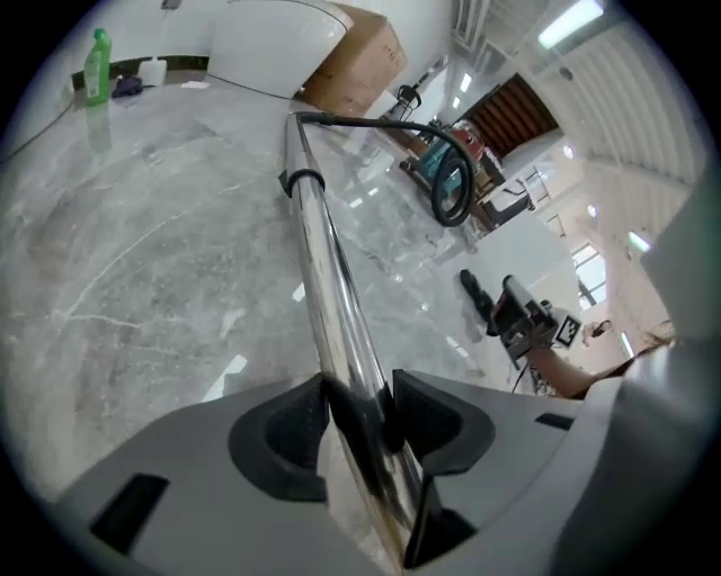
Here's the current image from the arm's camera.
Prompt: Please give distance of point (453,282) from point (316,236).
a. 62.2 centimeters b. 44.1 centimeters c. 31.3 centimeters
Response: b

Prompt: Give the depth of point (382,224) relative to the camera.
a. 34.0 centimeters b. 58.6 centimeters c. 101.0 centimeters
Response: a

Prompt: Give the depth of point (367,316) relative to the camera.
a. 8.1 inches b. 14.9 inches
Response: a

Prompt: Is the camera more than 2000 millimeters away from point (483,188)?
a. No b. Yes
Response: b

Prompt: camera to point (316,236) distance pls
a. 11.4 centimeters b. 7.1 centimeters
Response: a

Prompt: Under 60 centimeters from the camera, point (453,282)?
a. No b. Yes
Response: b

